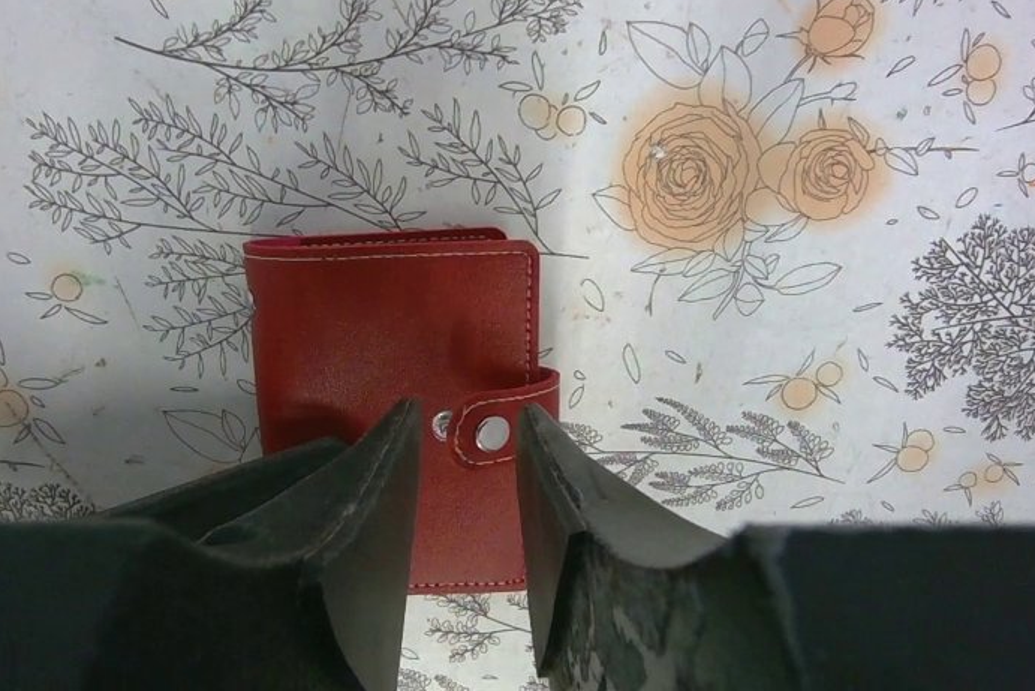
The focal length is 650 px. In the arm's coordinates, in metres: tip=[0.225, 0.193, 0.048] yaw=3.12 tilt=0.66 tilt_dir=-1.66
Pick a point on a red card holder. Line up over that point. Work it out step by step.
Red card holder: pixel (396, 317)
Going straight down, the gripper lands at: (462, 380)
Gap right in the image ≈ -0.018 m
Gap up in the image ≈ 0.018 m
Image right, in the arm's axes = (cos(yaw), sin(yaw)) = (cos(3.12), sin(3.12)) = (-1.000, 0.022)
Image up, in the arm's axes = (-sin(yaw), cos(yaw)) = (-0.022, -1.000)
Move = gap right × image right + gap up × image up = -0.018 × (-1.000, 0.022) + 0.018 × (-0.022, -1.000) = (0.018, -0.018) m
Goal = tip + move = (0.225, 0.193) + (0.018, -0.018) = (0.243, 0.175) m
Distance to move = √(0.018² + (-0.018)²) = 0.025 m
Lined up before moving (within 0.02 m)? 0.025 ≥ 0.02, so no
